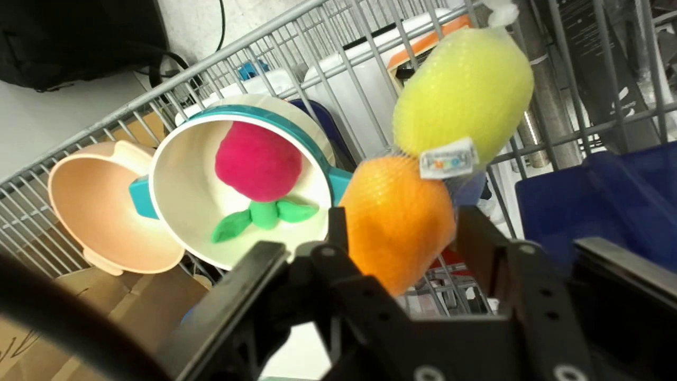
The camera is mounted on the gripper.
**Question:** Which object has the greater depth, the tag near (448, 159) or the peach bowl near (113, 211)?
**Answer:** peach bowl

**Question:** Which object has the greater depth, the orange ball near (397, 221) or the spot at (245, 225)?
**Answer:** spot at (245, 225)

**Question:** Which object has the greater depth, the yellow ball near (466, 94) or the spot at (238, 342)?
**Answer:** yellow ball near (466, 94)

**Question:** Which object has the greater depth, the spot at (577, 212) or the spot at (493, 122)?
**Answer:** spot at (577, 212)

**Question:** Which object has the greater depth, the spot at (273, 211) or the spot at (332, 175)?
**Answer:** spot at (273, 211)

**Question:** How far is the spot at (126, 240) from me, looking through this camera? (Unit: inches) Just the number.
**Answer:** 14.2

